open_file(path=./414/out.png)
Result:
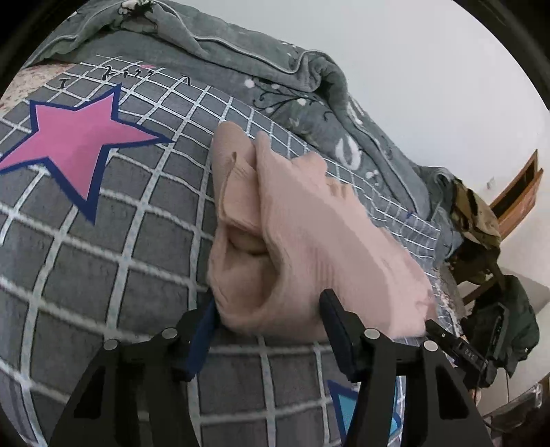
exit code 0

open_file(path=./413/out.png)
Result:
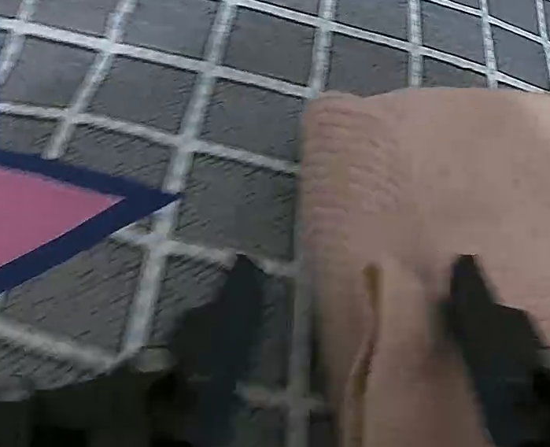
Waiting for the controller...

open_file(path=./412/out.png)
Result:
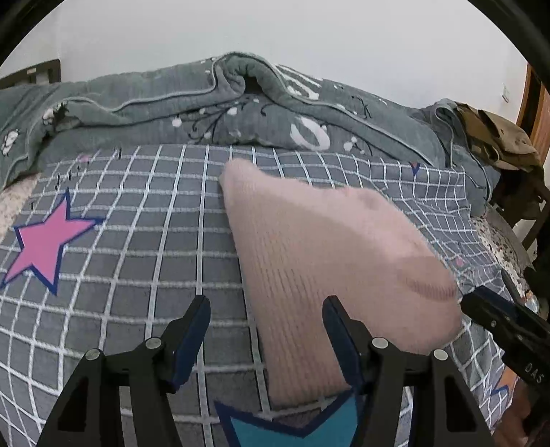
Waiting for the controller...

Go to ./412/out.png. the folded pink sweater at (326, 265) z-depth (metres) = 0.16
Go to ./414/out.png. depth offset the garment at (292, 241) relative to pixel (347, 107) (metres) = -0.27
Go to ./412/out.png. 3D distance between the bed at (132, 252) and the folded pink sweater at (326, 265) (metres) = 0.19
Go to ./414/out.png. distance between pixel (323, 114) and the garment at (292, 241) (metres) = 0.38
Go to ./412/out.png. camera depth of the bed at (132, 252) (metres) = 0.19
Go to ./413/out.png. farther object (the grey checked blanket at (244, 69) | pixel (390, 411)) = grey checked blanket at (244, 69)
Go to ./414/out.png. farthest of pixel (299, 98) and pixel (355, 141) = pixel (355, 141)
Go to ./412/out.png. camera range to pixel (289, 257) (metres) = 0.17
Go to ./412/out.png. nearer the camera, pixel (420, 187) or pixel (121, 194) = pixel (121, 194)
